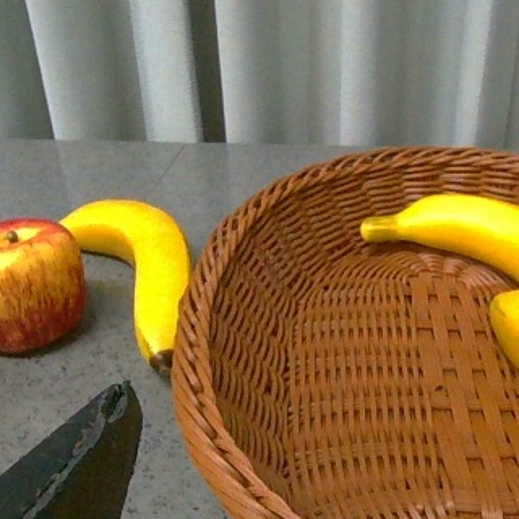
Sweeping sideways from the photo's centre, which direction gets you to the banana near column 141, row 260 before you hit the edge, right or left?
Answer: Left.
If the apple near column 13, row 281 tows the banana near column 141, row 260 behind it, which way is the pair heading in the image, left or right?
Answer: Left.
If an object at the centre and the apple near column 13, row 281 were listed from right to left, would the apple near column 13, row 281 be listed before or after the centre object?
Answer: After.
